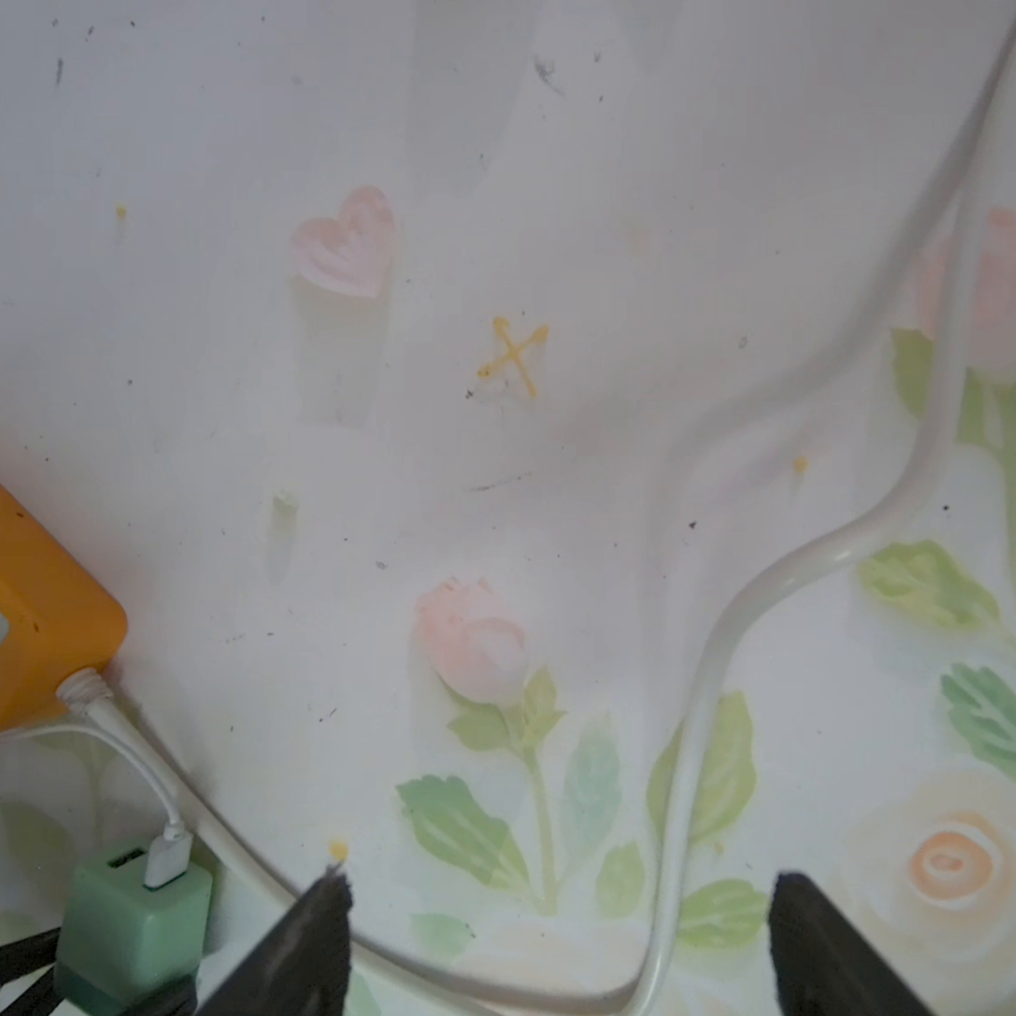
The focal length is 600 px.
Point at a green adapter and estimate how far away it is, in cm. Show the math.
Location: (133, 933)
Edge pixels: (63, 916), (202, 947)
Span in pixels = sqrt((202 - 63)**2 + (947 - 916)**2) = 142 px
Physical span ~ 4.7 cm
Distance from the camera = focal length * physical span / span in pixels = 600 * 4.7 / 142 = 19.9 cm
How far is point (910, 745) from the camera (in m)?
0.189
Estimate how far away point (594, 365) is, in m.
0.195
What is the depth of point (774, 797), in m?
0.196
